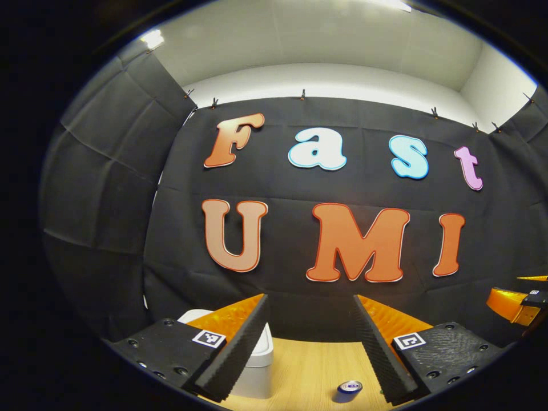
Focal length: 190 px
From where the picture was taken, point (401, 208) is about 22 in away.
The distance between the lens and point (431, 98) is 23 in.
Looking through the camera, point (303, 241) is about 25 in away.
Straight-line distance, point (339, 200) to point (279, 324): 25 in.
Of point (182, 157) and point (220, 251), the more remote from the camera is point (182, 157).
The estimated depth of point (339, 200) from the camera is 25 in.
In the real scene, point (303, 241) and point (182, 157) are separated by 31 in, point to point.
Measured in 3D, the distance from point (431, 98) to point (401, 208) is 34 in.
